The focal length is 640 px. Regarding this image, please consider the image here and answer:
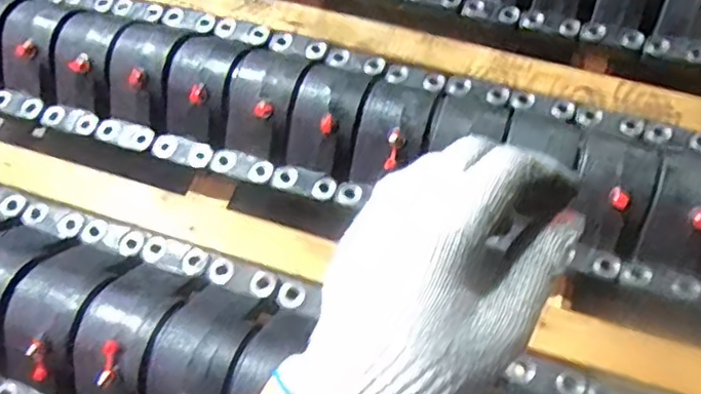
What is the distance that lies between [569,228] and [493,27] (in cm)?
68.9

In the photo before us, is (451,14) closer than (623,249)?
No

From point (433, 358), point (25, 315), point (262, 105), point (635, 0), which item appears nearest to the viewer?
point (433, 358)

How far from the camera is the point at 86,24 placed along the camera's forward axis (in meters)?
0.855

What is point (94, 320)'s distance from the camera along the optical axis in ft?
2.116

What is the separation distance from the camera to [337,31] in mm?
939

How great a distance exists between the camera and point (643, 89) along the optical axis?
2.892ft

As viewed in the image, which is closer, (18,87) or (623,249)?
(623,249)

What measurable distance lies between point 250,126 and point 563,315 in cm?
43.4

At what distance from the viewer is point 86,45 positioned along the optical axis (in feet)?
2.752

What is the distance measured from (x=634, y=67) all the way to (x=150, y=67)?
64.8 cm

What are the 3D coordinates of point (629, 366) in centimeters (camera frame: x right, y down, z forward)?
(30.8, 18.8, 70.4)

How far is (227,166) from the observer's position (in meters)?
0.823

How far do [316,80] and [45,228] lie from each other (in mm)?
395

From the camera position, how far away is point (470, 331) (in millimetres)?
247

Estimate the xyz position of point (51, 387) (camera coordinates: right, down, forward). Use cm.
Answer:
(-32.2, 20.6, 67.6)

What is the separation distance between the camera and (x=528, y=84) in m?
0.878

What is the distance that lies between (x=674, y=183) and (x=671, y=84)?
0.245m

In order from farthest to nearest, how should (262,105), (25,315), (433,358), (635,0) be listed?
(635,0), (262,105), (25,315), (433,358)

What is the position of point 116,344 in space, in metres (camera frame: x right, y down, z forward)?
(-0.235, 0.148, 0.633)

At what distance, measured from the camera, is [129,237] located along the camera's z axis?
30.00 inches

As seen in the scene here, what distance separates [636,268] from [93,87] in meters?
0.715
